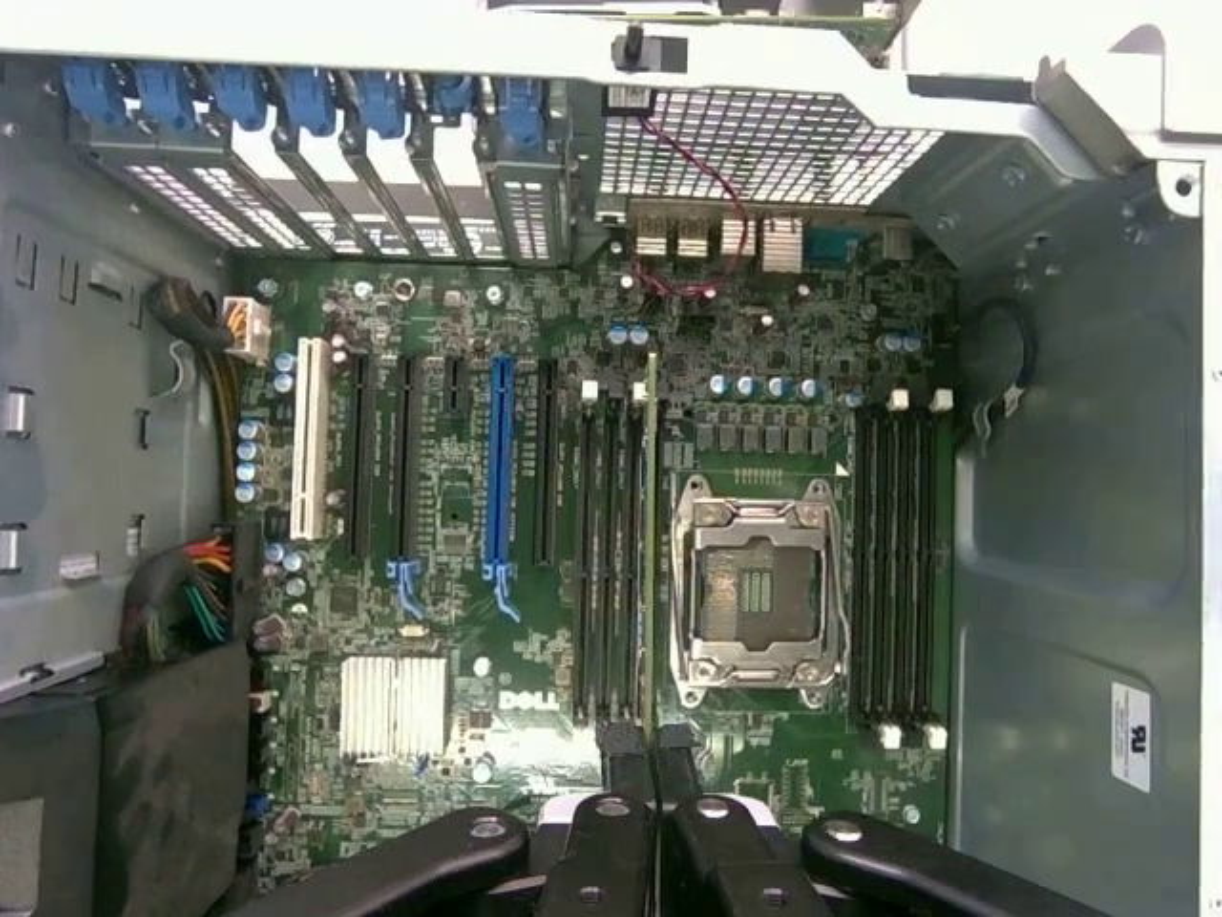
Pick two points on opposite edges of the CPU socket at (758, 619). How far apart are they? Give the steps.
Actual size ≈ 8.2 cm
Edges: (758, 501), (758, 686)
Apparent size = 686 - 501 = 185 px
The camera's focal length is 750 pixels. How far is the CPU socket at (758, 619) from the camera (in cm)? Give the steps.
Distance = focal length · actual size / apparent size = 750 · 8.2 / 185 = 33.2 cm
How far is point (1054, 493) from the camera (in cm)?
27.4
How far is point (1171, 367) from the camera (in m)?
0.21
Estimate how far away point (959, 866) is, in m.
0.09
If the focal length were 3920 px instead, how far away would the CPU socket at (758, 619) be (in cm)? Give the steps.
Distance = focal length · actual size / apparent size = 3920 · 8.2 / 185 = 173.8 cm
